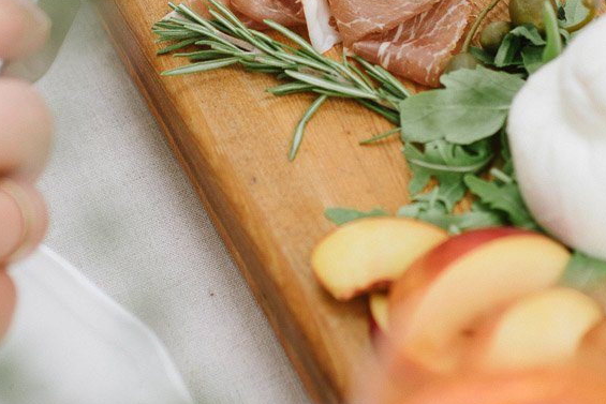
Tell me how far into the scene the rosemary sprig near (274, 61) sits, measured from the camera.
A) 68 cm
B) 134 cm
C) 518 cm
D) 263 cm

A) 68 cm

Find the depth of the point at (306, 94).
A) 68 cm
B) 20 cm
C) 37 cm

A) 68 cm

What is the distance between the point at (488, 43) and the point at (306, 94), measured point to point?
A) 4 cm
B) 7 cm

B) 7 cm

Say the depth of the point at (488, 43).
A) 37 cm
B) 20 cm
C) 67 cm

C) 67 cm

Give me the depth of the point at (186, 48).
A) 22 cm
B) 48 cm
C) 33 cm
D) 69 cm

D) 69 cm

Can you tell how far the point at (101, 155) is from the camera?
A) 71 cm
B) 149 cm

A) 71 cm

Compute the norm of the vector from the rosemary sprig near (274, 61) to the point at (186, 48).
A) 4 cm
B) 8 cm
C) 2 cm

A) 4 cm

